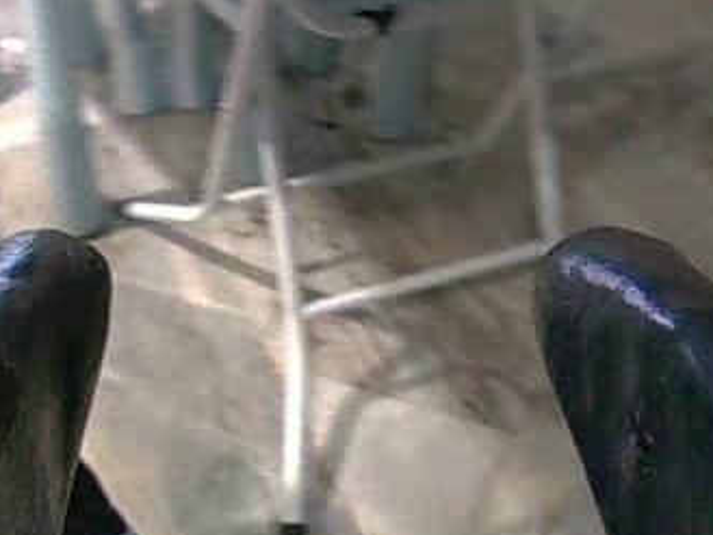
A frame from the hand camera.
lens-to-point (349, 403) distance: 1.06 m
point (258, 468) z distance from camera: 0.99 m
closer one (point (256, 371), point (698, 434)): point (698, 434)
